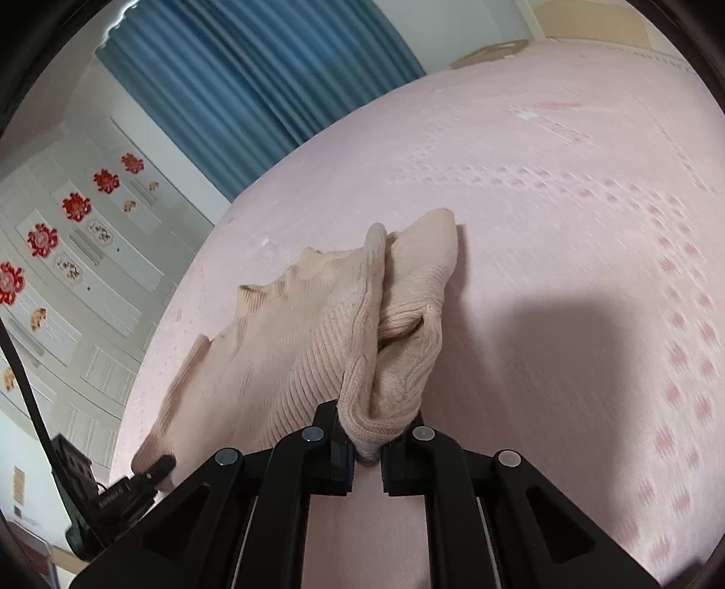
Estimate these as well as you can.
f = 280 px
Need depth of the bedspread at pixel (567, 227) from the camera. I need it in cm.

17.2cm

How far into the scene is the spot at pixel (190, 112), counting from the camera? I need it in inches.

55.9in

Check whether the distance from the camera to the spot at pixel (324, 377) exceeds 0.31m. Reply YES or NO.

NO

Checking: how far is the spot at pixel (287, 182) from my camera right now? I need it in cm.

80.7cm

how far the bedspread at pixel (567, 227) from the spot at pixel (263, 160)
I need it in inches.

87.1in

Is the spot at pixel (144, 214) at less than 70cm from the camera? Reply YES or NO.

NO

